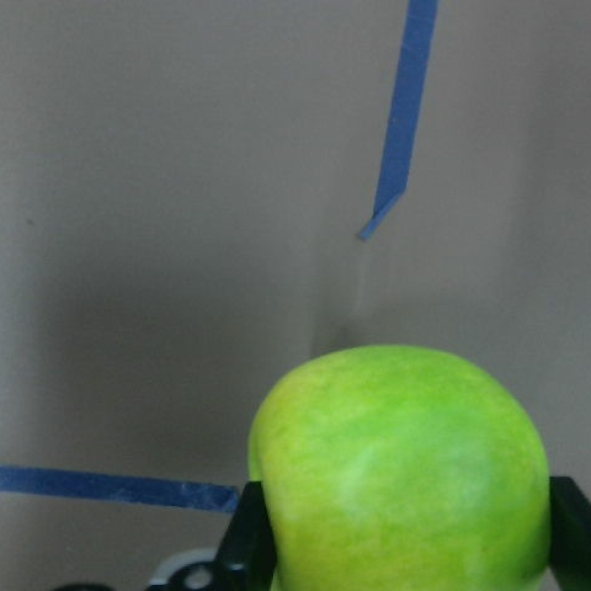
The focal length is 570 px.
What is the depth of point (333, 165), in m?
0.200
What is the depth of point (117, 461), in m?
0.207
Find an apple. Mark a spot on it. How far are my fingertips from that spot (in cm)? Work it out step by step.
Where the fingertips would meet: pixel (406, 502), depth ≈ 16.0 cm
Apple: pixel (399, 473), depth ≈ 14.0 cm
Ahead = object depth − fingertip depth = 14.0 − 16.0 = -2.0 cm
Right of the fingertips ≈ -0.3 cm
Down from the fingertips ≈ -1.4 cm
Distance = √(ahead² + right² + down²) = √((-2.0)² + (-0.3)² + (-1.4)²) = 2.5 cm
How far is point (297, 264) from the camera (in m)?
0.204
